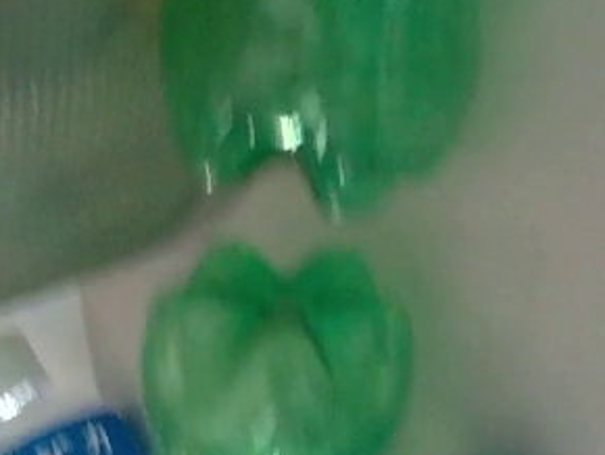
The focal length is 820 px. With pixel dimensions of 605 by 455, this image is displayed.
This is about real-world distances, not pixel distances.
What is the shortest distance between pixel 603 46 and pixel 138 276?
0.597 ft

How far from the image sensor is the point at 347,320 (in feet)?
0.559

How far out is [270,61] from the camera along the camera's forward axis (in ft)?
0.456

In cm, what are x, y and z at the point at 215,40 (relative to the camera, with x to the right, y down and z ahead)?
(-1.5, -3.3, 14.6)

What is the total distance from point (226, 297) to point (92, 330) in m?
0.157

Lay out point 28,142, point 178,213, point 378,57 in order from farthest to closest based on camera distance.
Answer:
1. point 178,213
2. point 28,142
3. point 378,57

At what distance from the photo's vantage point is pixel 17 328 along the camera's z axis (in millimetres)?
313

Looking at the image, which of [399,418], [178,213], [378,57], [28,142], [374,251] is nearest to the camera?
[378,57]

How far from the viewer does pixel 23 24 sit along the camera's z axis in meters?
0.144

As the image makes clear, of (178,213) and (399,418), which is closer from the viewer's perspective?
(399,418)

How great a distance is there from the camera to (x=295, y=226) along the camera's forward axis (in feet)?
0.727

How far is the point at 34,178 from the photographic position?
169 millimetres

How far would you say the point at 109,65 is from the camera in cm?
16.2

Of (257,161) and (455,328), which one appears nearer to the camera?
(257,161)

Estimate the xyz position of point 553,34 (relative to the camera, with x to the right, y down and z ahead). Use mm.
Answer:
(49, -37, 155)

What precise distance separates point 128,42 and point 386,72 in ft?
0.187

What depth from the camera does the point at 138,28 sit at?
0.163 m

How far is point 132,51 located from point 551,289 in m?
0.098

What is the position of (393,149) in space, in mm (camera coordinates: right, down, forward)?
(16, -14, 141)

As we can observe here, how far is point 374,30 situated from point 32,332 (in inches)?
8.99

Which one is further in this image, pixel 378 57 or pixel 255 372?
pixel 255 372

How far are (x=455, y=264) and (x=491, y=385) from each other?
0.029 m

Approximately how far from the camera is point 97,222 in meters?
0.202
